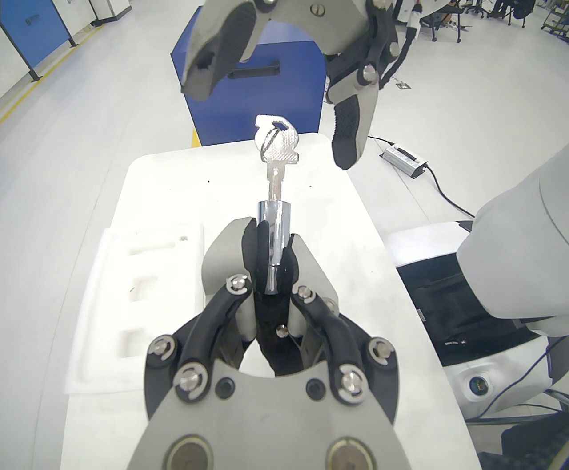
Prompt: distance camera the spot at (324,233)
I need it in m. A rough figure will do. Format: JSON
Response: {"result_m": 0.46}

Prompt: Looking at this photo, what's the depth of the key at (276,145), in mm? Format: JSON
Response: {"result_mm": 130}

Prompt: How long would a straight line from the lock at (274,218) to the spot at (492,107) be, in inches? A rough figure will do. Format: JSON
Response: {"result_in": 119}

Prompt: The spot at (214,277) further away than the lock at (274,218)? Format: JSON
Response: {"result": false}

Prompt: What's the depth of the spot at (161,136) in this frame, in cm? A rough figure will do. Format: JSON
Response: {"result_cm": 169}

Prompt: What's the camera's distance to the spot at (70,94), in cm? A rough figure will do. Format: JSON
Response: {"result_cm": 224}

